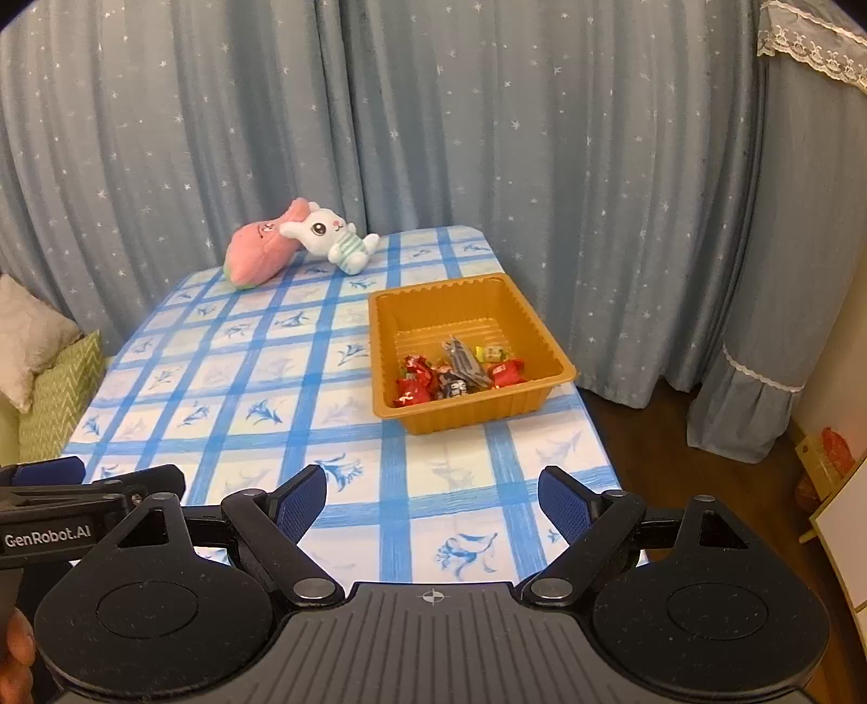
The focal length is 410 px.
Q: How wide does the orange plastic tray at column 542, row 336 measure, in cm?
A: 21.3 centimetres
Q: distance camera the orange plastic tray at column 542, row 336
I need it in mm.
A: 466 millimetres
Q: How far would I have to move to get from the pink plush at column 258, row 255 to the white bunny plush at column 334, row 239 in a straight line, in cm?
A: 16.3 centimetres
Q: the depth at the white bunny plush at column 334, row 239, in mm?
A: 745 millimetres
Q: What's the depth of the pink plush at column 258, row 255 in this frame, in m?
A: 0.746 metres
